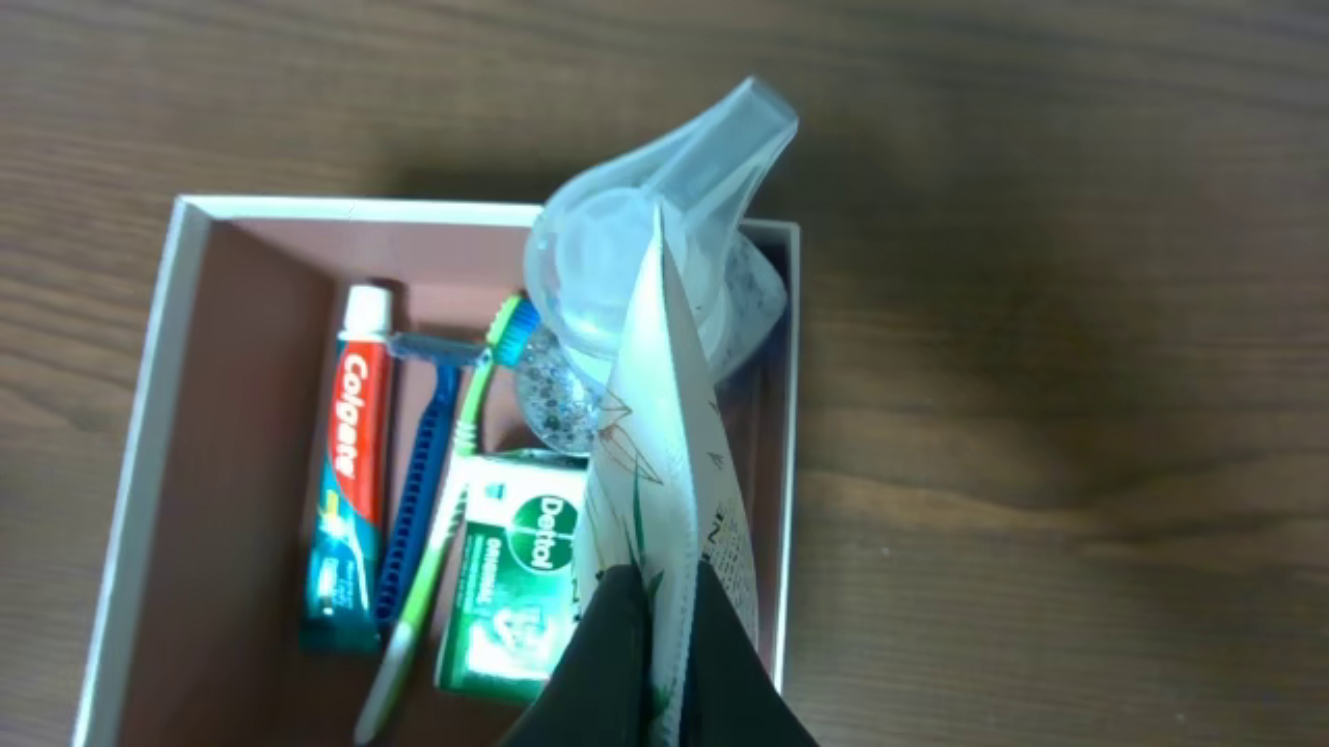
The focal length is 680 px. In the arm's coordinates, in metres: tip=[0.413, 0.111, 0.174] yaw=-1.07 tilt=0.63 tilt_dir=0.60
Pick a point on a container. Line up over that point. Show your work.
Container: pixel (200, 677)
Spot straight below the gripper: (690, 544)
Offset right in the picture ≈ -0.164 m
Offset up in the picture ≈ -0.044 m
Picture right, in the arm's axes = (cos(yaw), sin(yaw)) = (cos(-1.07), sin(-1.07)) = (0.480, -0.877)
Picture up, in the arm's axes = (-sin(yaw), cos(yaw)) = (0.877, 0.480)
Move = offset right · picture right + offset up · picture up = -0.164 · (0.480, -0.877) + (-0.044) · (0.877, 0.480) = (-0.117, 0.123) m
New position = tip + move = (0.413, 0.111) + (-0.117, 0.123) = (0.296, 0.234) m
Distance to move = √((-0.117)² + 0.123²) = 0.170 m
Lined up to begin with (within 0.02 m)? 0.170 ≥ 0.02, so no
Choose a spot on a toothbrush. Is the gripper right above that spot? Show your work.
Toothbrush: pixel (449, 509)
Spot straight below the gripper: (690, 544)
Offset right in the picture ≈ -0.096 m
Offset up in the picture ≈ 0.013 m
Picture right, in the arm's axes = (cos(yaw), sin(yaw)) = (cos(-1.07), sin(-1.07)) = (0.480, -0.877)
Picture up, in the arm's axes = (-sin(yaw), cos(yaw)) = (0.877, 0.480)
Move = offset right · picture right + offset up · picture up = -0.096 · (0.480, -0.877) + 0.013 · (0.877, 0.480) = (-0.035, 0.090) m
New position = tip + move = (0.413, 0.111) + (-0.035, 0.090) = (0.378, 0.201) m
Distance to move = √((-0.035)² + 0.090²) = 0.097 m
Lined up (within 0.02 m)? 0.097 ≥ 0.02, so no
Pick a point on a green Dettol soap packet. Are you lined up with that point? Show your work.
Green Dettol soap packet: pixel (513, 602)
Spot straight below the gripper: (690, 544)
Offset right in the picture ≈ -0.062 m
Offset up in the picture ≈ -0.020 m
Picture right, in the arm's axes = (cos(yaw), sin(yaw)) = (cos(-1.07), sin(-1.07)) = (0.480, -0.877)
Picture up, in the arm's axes = (-sin(yaw), cos(yaw)) = (0.877, 0.480)
Move = offset right · picture right + offset up · picture up = -0.062 · (0.480, -0.877) + (-0.020) · (0.877, 0.480) = (-0.047, 0.045) m
New position = tip + move = (0.413, 0.111) + (-0.047, 0.045) = (0.366, 0.156) m
Distance to move = √((-0.047)² + 0.045²) = 0.065 m
Lined up (within 0.02 m)? 0.065 ≥ 0.02, so no
